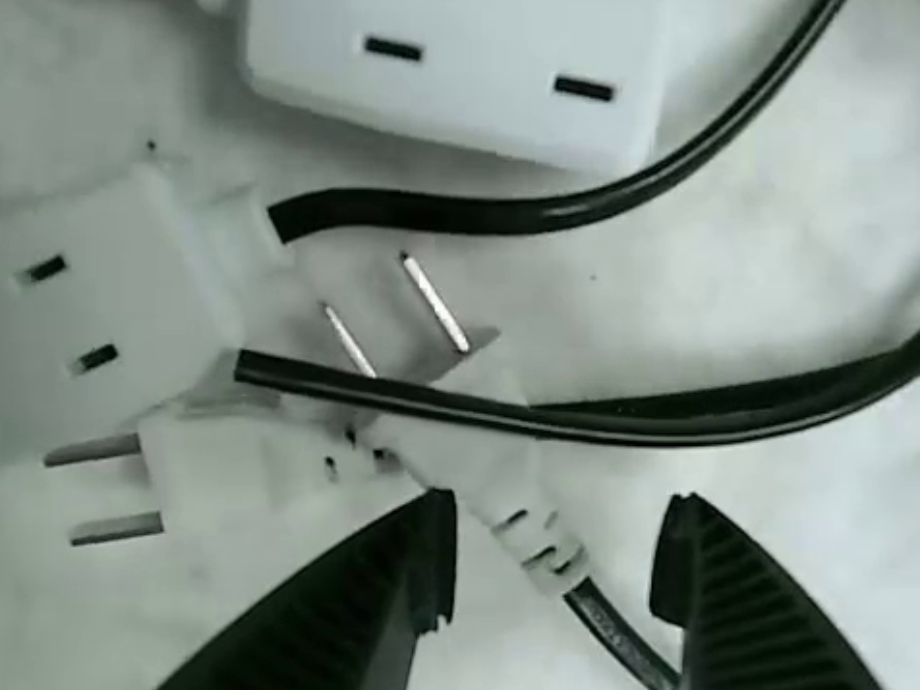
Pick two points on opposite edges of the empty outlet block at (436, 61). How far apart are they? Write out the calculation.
Physical size ≈ 4.9 cm
Opposite edges: (242, 61), (665, 61)
Size in the image = 665 − 242 = 423 px
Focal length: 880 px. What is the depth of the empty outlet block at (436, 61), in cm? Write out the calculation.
Depth = focal length × physical size ÷ size in the image = 880 × 4.9 ÷ 423 = 10.2 cm
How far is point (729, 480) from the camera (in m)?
0.138
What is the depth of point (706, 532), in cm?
11.6
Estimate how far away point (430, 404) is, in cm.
11.6
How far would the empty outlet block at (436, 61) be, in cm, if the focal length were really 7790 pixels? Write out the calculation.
Depth = focal length × physical size ÷ size in the image = 7790 × 4.9 ÷ 423 = 90.2 cm
